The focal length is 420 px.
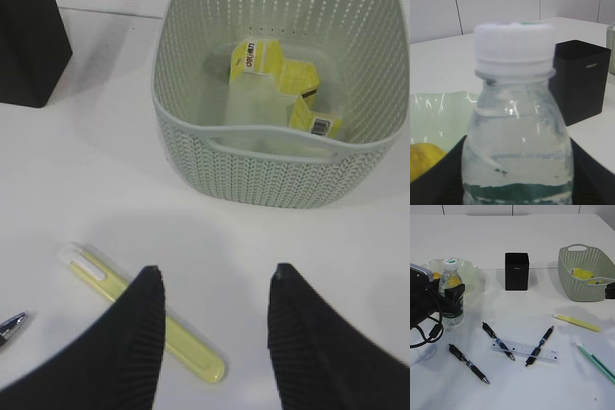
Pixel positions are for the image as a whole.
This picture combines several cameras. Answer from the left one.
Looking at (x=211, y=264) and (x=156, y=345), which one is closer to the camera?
(x=156, y=345)

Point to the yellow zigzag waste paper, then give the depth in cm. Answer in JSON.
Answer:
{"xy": [281, 81], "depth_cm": 35.3}

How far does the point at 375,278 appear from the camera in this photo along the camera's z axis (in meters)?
0.276

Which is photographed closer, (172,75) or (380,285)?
(380,285)

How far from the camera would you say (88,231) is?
29.7 cm

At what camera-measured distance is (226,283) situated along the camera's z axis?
0.276 meters

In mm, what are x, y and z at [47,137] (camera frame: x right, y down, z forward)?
(-127, -55, 341)

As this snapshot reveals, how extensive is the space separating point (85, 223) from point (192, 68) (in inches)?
6.16

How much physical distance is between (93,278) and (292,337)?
200 mm

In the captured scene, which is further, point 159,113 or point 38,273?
point 38,273

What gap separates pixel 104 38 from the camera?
401 millimetres

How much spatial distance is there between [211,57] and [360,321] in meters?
0.256

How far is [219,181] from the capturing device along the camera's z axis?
10.96 inches

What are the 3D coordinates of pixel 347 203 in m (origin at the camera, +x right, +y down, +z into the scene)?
(0.104, -0.001, 0.305)

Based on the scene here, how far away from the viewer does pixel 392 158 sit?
32.5 cm

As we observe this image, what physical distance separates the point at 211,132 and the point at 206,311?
11.3cm

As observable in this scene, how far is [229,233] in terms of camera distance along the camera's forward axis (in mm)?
295

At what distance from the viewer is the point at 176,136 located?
0.807ft
